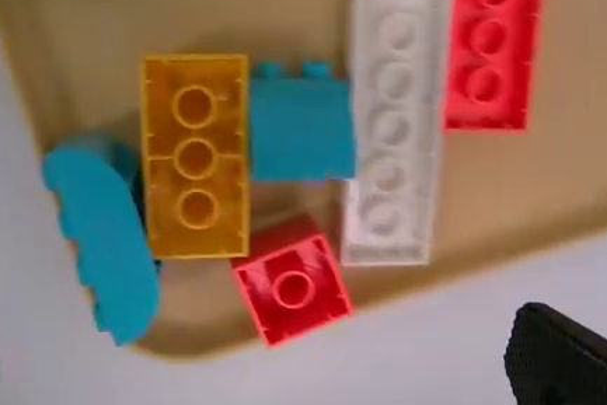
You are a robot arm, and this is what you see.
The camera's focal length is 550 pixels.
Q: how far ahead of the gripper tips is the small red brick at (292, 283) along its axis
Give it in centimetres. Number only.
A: 7.6
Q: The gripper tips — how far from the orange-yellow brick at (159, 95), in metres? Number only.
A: 0.092
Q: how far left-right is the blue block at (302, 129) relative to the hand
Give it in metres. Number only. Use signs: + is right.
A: 0.016
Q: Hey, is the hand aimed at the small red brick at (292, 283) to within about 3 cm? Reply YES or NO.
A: NO
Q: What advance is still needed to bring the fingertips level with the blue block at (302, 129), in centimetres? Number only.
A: 8.0
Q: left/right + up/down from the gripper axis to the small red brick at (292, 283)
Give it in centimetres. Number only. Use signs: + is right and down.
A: [1.5, 5.3]
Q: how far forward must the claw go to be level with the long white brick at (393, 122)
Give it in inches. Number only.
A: 3.9
